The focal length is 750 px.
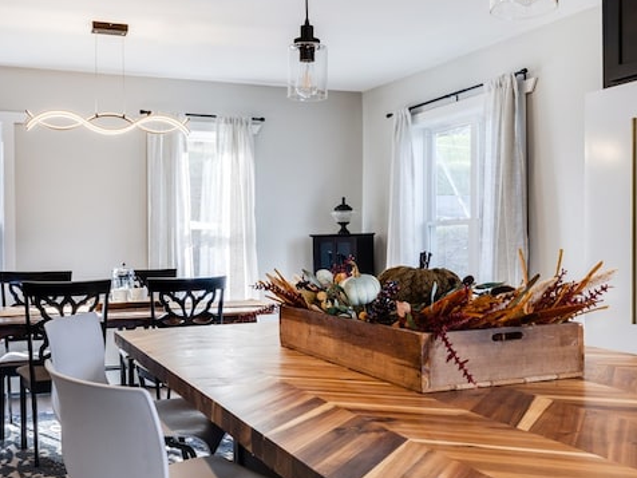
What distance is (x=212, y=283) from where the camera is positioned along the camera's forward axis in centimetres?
391

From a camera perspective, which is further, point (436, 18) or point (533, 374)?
point (436, 18)

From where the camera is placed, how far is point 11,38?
474 centimetres

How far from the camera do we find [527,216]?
4.68 meters

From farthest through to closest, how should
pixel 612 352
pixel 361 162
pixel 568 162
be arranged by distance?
pixel 361 162
pixel 568 162
pixel 612 352

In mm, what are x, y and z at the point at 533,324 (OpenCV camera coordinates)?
(424, 169, 1477)

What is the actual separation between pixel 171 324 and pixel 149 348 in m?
1.94

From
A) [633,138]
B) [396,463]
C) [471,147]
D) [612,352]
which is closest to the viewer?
[396,463]

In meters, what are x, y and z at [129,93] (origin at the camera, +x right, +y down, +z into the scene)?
(-1.48, -1.14, 5.85)

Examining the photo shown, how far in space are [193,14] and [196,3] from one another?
20 centimetres

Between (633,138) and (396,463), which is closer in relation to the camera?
(396,463)

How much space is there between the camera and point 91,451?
4.29 ft

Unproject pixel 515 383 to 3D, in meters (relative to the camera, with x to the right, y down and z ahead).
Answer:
(0.38, 0.28, 1.42)

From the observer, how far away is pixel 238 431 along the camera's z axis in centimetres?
118

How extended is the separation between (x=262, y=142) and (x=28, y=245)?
204cm

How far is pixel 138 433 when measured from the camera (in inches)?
47.6

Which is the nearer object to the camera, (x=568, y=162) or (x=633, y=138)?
(x=633, y=138)

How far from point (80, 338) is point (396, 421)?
1.51 meters

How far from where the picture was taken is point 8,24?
14.6 feet

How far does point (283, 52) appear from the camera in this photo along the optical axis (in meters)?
5.23

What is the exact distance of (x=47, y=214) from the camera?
5.62m

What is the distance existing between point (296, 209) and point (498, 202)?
2.21m

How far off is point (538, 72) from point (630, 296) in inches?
78.7
